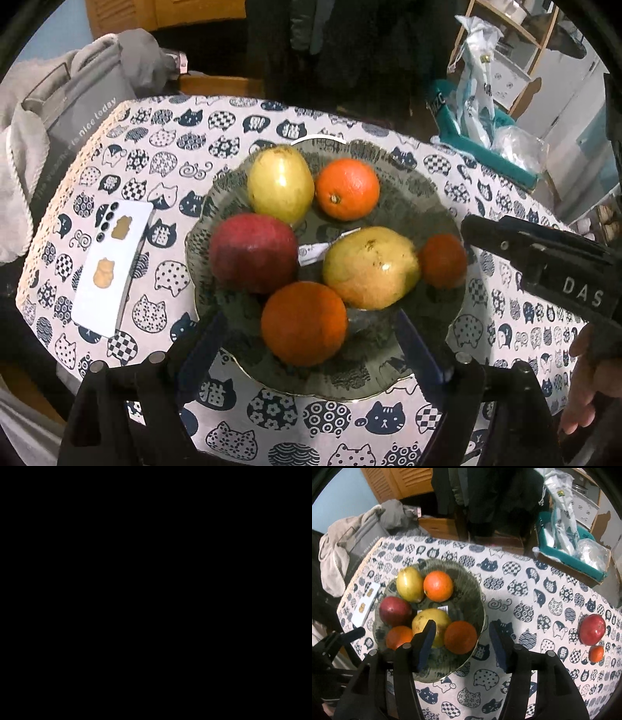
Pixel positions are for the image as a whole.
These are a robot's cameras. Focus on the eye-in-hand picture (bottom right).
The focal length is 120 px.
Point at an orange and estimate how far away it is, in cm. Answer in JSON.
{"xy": [461, 636], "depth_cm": 14.7}
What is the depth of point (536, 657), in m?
0.066
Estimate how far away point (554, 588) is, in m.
0.207
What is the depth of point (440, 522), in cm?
67.8
